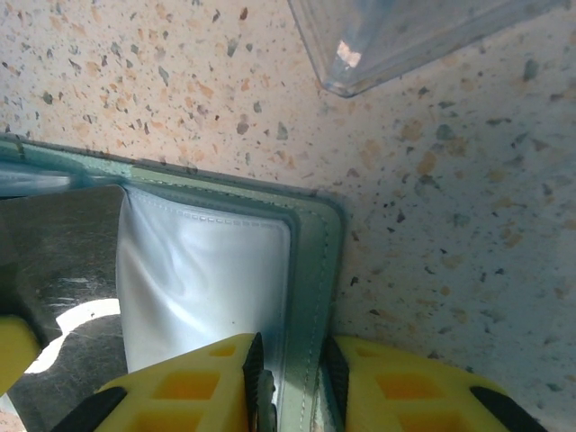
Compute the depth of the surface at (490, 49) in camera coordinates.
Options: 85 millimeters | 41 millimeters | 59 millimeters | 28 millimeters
59 millimeters
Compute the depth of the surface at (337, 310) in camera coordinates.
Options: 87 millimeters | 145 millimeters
87 millimeters
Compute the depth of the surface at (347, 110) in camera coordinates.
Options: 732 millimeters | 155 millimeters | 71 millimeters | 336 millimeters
71 millimeters
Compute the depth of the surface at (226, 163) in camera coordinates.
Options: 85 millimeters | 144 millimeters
85 millimeters
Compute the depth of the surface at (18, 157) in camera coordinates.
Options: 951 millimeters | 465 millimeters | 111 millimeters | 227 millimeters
111 millimeters
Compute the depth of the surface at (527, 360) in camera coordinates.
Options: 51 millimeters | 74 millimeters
74 millimeters
